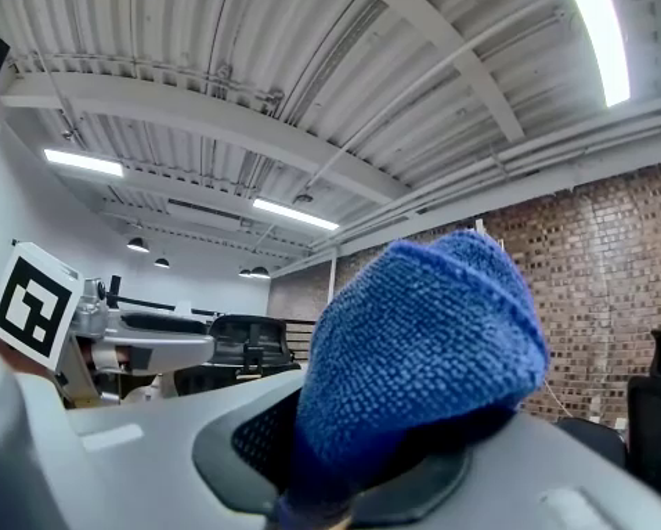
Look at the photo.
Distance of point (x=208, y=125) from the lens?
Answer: 4.8 feet.
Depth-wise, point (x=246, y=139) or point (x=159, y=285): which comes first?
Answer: Point (x=246, y=139).
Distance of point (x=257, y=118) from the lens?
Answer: 5.6 feet.
